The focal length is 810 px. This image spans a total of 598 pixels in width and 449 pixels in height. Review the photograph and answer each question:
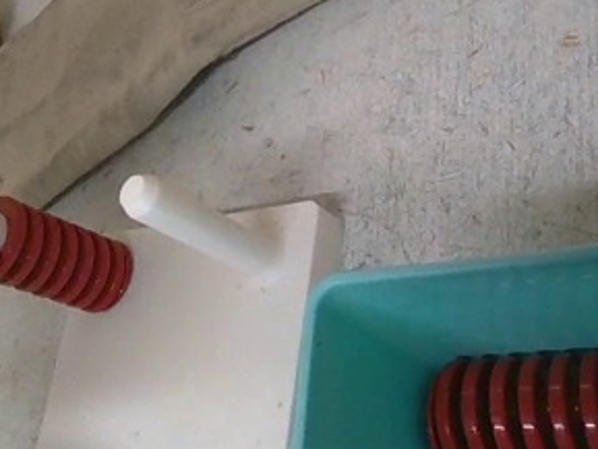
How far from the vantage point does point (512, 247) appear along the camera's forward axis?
0.234m

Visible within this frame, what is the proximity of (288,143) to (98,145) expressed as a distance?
0.096 metres

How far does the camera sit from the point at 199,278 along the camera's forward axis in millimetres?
288

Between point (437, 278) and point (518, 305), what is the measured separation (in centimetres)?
2.0

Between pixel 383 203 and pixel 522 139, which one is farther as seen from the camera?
pixel 383 203

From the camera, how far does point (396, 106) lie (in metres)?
0.281

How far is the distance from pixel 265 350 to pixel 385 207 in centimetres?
6.1

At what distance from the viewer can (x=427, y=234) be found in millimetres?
253

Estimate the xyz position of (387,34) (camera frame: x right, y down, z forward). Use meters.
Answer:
(0.033, -0.070, 0.296)

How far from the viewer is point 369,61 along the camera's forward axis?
0.297m

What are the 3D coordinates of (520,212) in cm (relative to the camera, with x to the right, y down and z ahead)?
(6.6, -0.4, 23.6)

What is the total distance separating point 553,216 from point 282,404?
3.90 inches

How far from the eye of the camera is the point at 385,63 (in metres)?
0.291

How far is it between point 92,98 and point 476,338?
8.98 inches

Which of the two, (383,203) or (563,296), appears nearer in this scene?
(563,296)

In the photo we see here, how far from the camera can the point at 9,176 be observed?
15.29 inches

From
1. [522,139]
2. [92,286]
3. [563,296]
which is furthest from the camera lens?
[92,286]

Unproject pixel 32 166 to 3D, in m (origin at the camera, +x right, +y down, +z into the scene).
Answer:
(-0.122, -0.027, 0.378)

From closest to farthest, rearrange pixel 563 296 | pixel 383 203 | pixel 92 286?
1. pixel 563 296
2. pixel 383 203
3. pixel 92 286

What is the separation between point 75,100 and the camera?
1.203 feet

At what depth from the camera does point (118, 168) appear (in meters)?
0.365

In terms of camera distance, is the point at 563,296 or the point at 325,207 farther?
the point at 325,207

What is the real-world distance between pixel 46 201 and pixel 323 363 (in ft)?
0.787
